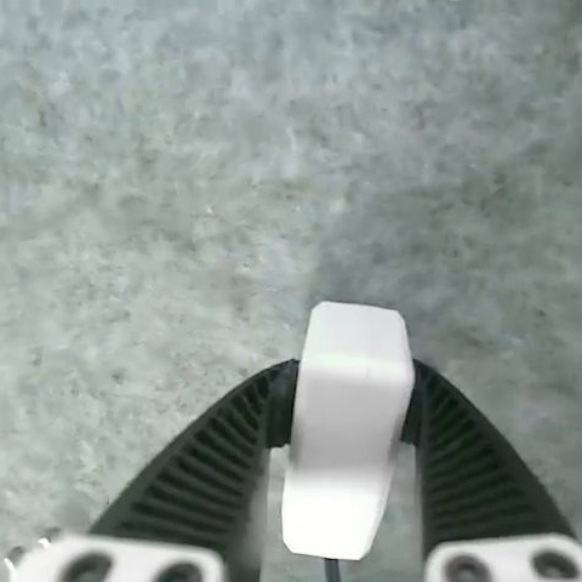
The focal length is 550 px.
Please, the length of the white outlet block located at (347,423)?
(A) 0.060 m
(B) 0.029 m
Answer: (A) 0.060 m
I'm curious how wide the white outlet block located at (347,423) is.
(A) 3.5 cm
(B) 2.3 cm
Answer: (B) 2.3 cm
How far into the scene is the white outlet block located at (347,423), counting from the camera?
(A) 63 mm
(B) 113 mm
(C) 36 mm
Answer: (B) 113 mm
